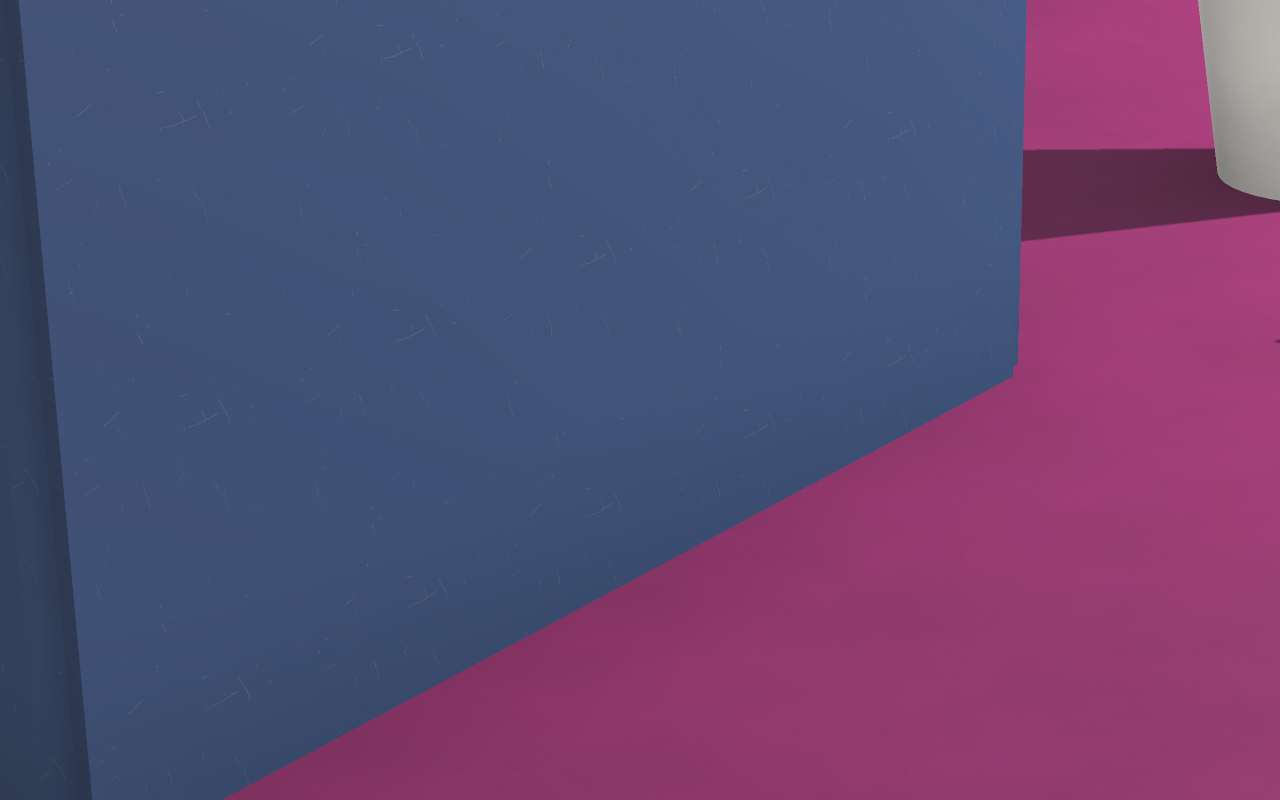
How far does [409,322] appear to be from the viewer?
56.7 cm

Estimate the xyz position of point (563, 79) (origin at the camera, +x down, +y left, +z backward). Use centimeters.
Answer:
(-5.9, 1.4, -58.7)

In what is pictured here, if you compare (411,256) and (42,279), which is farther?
(411,256)

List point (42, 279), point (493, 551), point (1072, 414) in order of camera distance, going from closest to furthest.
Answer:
point (42, 279)
point (493, 551)
point (1072, 414)

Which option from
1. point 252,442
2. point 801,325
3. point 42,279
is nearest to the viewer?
point 42,279

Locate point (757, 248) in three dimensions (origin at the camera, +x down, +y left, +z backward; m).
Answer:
(-0.031, -0.024, -0.648)

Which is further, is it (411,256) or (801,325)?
(801,325)

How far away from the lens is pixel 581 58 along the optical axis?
0.590m

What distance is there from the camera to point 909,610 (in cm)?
62.2

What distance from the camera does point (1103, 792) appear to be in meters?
0.550

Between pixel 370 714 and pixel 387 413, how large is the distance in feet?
0.188

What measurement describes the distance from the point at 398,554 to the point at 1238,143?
1.209ft

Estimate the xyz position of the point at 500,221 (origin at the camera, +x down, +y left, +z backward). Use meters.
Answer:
(-0.033, 0.026, -0.581)

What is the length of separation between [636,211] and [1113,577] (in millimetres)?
121

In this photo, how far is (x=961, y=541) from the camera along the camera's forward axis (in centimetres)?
65.3

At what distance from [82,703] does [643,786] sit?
100mm

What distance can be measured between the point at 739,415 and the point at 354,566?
0.116 meters

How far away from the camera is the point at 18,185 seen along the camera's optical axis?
1.615 ft

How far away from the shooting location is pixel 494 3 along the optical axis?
0.567 m

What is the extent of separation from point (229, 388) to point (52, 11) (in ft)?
0.256

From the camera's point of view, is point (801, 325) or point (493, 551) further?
point (801, 325)

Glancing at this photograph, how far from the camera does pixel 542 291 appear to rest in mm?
595

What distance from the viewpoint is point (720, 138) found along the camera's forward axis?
630 millimetres
